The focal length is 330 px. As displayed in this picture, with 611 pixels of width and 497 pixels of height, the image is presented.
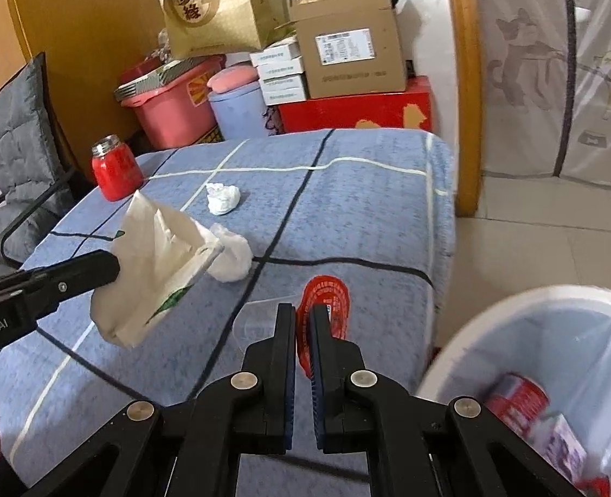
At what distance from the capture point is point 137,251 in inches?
7.11

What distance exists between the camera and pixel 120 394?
22.0cm

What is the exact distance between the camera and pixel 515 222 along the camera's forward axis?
0.98 meters

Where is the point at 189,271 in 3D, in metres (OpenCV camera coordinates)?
(-0.065, 0.013, 0.180)

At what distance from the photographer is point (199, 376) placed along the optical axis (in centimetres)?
22.8

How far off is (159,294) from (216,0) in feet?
2.52

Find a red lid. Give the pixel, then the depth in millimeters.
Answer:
[329, 290], 137 millimeters

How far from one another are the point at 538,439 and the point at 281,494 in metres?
0.23

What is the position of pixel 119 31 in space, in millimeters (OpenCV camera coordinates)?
(-584, -676, 763)

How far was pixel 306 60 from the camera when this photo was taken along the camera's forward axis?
2.357ft

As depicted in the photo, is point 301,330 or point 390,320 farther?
point 390,320

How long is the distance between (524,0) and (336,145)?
96.7 cm

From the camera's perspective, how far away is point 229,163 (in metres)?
0.49

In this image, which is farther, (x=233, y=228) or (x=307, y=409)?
(x=233, y=228)

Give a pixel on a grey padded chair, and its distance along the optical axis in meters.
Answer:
(24,149), 0.527 meters

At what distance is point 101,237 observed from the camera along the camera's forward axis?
1.372ft

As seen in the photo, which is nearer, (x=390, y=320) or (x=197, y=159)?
(x=390, y=320)

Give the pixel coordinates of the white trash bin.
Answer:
(566, 301)

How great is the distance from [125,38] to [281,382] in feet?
3.75

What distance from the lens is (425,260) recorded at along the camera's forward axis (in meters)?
0.27
